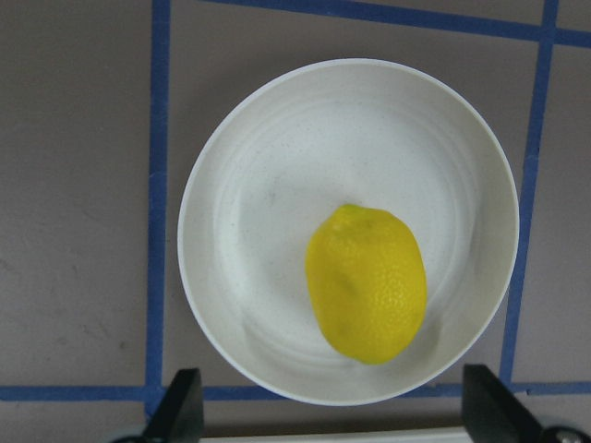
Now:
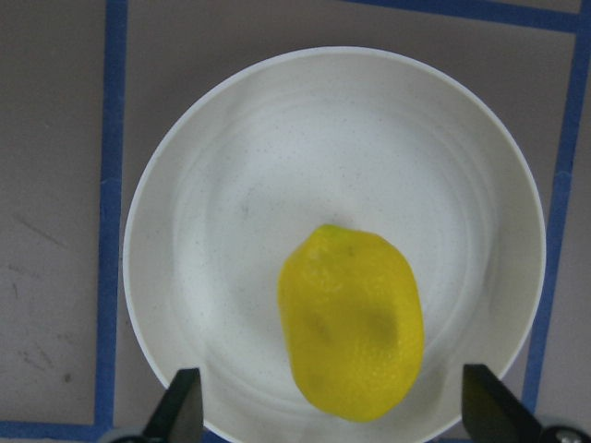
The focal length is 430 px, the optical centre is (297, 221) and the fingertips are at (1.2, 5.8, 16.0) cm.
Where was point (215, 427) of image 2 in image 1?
[255, 377]
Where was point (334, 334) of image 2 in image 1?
[359, 289]
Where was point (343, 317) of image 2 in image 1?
[366, 276]
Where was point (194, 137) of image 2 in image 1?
[232, 136]
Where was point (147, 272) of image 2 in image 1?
[195, 250]
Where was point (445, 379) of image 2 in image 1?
[441, 331]
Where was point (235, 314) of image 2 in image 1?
[266, 284]
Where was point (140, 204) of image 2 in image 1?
[191, 193]
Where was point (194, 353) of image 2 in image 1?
[232, 317]
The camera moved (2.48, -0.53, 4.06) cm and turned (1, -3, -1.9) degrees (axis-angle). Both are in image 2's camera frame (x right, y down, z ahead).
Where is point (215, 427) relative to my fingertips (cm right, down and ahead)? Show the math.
Match in image 1: (255, 377)
Lens distortion: small
Without the rotation = (255, 377) rotated by (-1, 3, 1.9) degrees = (272, 384)
Shift in x = 272 - 215 = 57 px
Pixels from centre = 272 - 297 = -25 px
Depth = (focal length * move right - pixels from centre * move ahead) / shift = (430 * 2.48 - (-25) * 4.06) / 57 = (1066.4 - (-101.5)) / 57 = 1167.9 / 57 = 20.5 cm
Right of the camera = (x - centre x) * depth / focal length = (215 - 297) * 20.5 / 430 = -3.9 cm
Down from the camera = (y - centre y) * depth / focal length = (427 - 221) * 20.5 / 430 = 9.8 cm
From the fingertips = (right, down, depth) - fingertips = (-3.9, 9.8, 20.5) - (1.2, 5.8, 16.0) = (-5.1, 4.0, 4.5) cm
Would the fingertips close on that exact spot? no
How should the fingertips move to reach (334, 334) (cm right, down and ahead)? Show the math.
Match in image 1: (359, 289)
Lens distortion: small
Without the rotation = (359, 289) rotated by (-1, 3, 1.9) degrees = (380, 300)
Shift in x = 380 - 334 = 46 px
Pixels from centre = 380 - 297 = 83 px
Depth = (focal length * move right - pixels from centre * move ahead) / shift = (430 * 2.48 - 83 * 4.06) / 46 = (1066.4 - 336.98) / 46 = 729.42 / 46 = 15.9 cm
Right of the camera = (x - centre x) * depth / focal length = (334 - 297) * 15.9 / 430 = 1.4 cm
Down from the camera = (y - centre y) * depth / focal length = (334 - 221) * 15.9 / 430 = 4.2 cm
From the fingertips = (right, down, depth) - fingertips = (1.4, 4.2, 15.9) - (1.2, 5.8, 16.0) = (0.2, -1.6, -0.1) cm
Would the fingertips close on that exact spot? maybe
